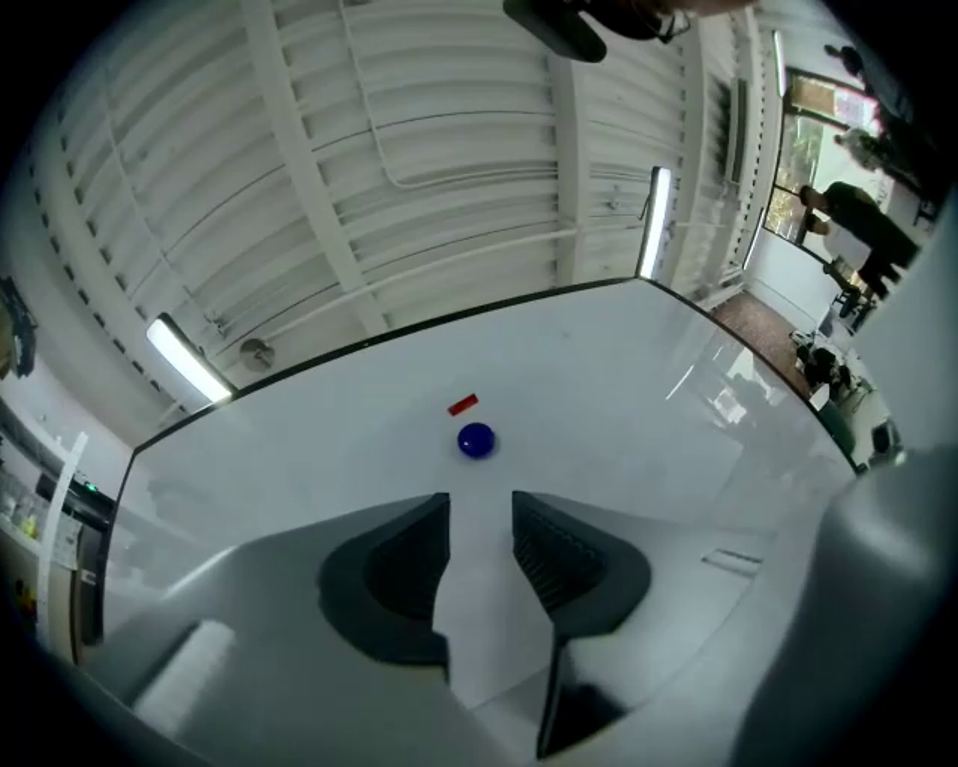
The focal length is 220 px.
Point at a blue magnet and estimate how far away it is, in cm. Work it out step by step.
Pixel: (476, 441)
Endpoints: (457, 440), (494, 440)
Size in the image = 494 - 457 = 37 px
Actual size: about 2.9 cm
Distance = focal length * actual size / size in the image = 220 * 2.9 / 37 = 17.2 cm
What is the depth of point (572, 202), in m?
1.187
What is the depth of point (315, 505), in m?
0.145
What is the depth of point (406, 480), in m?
0.160
